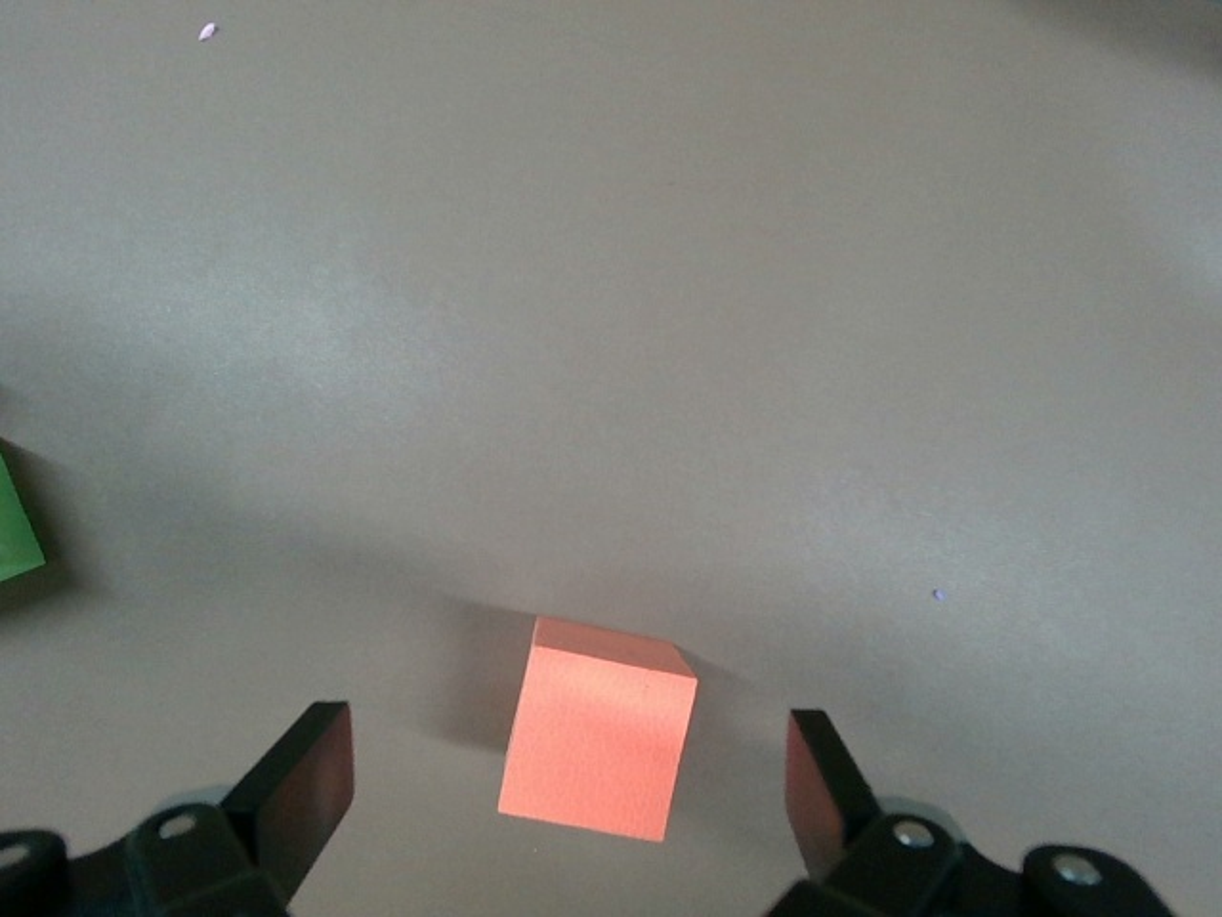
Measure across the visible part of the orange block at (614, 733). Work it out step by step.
Real size ≈ 6.0 cm
Edges: (515, 713), (682, 747)
Size in pixels = √((682 − 515)² + (747 − 713)²) = 170 px
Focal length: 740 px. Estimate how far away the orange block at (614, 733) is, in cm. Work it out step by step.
Depth = focal length × real size / size in pixels = 740 × 6.0 / 170 = 26.1 cm
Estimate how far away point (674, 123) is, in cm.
32.6
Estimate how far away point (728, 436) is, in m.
0.326
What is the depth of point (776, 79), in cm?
32.9
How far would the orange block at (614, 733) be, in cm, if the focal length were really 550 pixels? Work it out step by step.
Depth = focal length × real size / size in pixels = 550 × 6.0 / 170 = 19.4 cm
